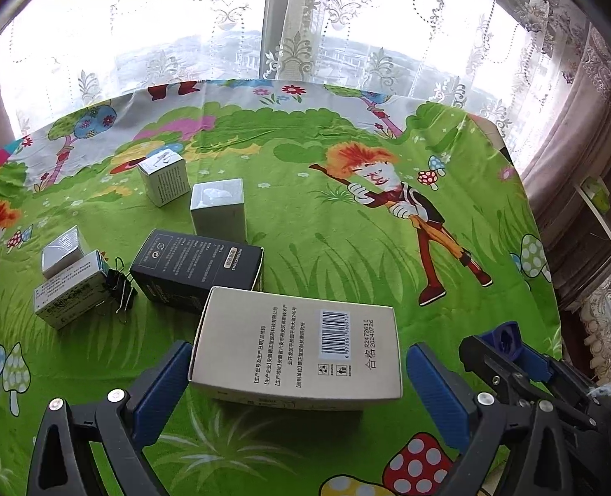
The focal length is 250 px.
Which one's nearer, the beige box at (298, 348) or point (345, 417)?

The beige box at (298, 348)

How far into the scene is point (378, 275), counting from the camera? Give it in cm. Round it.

21 cm

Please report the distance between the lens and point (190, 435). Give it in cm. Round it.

11 cm

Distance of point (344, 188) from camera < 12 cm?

No

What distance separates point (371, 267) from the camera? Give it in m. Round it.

0.21 m

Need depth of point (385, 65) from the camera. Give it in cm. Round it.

43 cm

